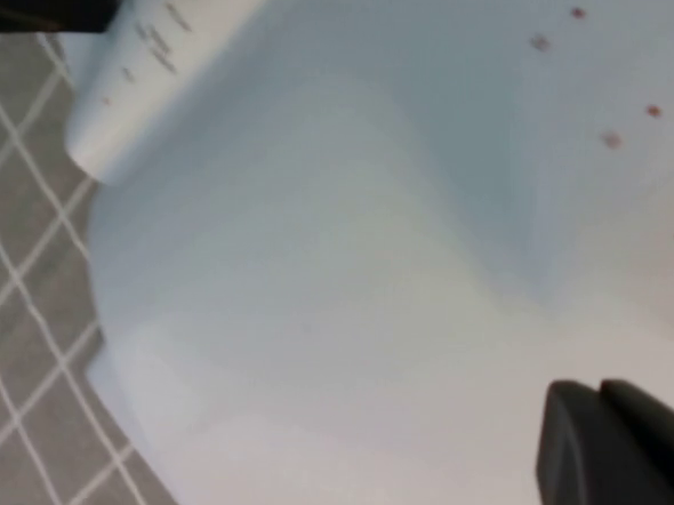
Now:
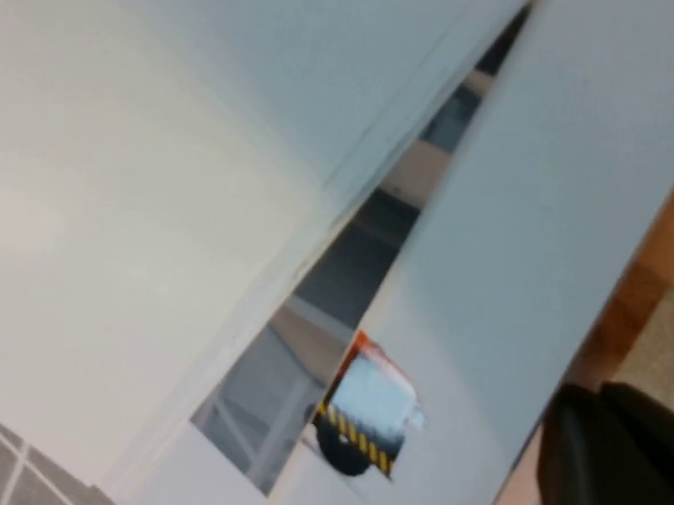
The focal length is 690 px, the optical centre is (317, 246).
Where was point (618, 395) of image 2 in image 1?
on the gripper
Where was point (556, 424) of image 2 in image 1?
on the gripper
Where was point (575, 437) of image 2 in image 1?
on the gripper
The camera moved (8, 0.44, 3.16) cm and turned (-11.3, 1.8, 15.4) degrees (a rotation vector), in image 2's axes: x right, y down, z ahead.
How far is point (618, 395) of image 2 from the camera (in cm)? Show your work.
Match in image 1: it moves with the camera, so can't triangulate
Estimated depth ≈ 10.8 cm
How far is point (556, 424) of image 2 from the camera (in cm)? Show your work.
Match in image 1: it moves with the camera, so can't triangulate
Estimated depth ≈ 10.7 cm
